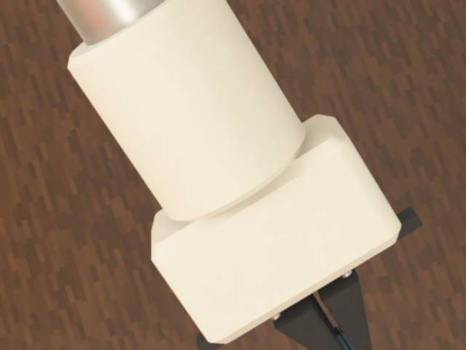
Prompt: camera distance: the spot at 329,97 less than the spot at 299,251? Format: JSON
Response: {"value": false}

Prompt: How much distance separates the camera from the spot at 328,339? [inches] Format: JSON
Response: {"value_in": 17.9}

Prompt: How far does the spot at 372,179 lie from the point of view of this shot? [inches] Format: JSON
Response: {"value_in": 16.9}

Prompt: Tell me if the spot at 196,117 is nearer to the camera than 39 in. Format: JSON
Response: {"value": true}

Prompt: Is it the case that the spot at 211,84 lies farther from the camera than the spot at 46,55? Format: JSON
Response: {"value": false}

